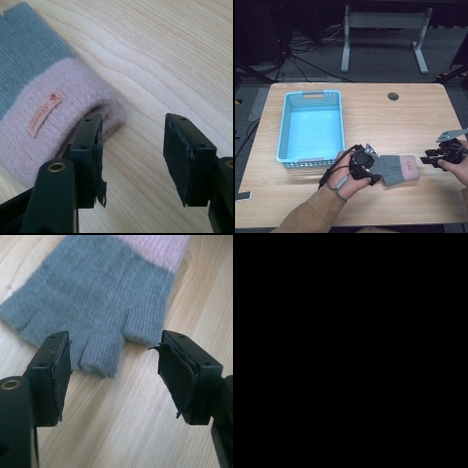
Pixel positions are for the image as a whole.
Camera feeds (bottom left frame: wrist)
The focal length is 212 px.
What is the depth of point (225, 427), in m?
0.072
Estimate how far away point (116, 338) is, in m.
0.160
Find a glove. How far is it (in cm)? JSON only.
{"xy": [95, 293], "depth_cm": 16.9}
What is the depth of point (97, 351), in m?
0.152
